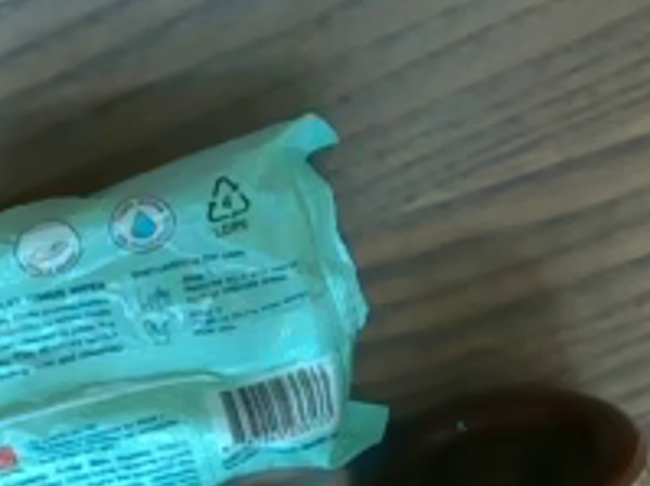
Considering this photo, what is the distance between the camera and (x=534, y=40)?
0.239m

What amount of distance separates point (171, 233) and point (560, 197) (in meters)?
0.092

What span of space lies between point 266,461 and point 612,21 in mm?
123

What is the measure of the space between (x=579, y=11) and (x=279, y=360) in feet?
0.332

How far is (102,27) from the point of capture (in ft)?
0.732

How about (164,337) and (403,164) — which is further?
(403,164)

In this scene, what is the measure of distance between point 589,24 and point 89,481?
0.483 ft

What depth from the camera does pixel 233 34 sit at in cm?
22.8

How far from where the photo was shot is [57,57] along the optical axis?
223mm

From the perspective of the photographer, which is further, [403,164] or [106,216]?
[403,164]

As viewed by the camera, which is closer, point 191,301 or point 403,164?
point 191,301

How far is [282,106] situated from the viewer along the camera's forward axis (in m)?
0.233

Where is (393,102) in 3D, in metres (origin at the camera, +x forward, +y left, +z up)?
(0.237, -0.015, 0.031)

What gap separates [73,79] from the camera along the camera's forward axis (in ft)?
0.737

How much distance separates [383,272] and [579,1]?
2.89 inches

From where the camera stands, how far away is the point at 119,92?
227 millimetres

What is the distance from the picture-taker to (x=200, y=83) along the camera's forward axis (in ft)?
0.751

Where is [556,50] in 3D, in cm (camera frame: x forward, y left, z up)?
(24.0, -5.1, 4.2)

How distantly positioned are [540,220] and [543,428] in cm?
4.8

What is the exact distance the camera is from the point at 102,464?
21.9cm

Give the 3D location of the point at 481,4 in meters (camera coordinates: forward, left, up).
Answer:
(0.235, -0.034, 0.052)
